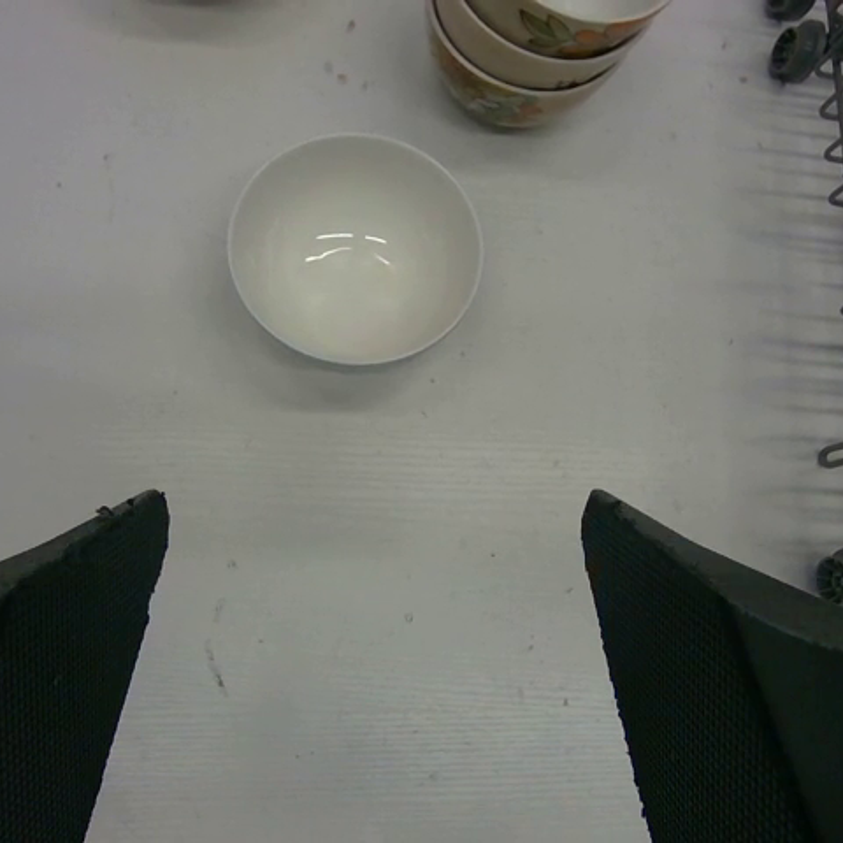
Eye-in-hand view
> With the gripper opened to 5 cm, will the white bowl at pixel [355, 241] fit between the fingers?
no
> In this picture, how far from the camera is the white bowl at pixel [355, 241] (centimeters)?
Somewhere near 38.1 cm.
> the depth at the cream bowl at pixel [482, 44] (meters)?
Looks like 0.332 m.
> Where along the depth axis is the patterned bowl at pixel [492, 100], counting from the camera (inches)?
Maybe 14.4 in.
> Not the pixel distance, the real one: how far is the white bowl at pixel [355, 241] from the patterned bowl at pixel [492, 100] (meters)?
The distance is about 0.105 m.
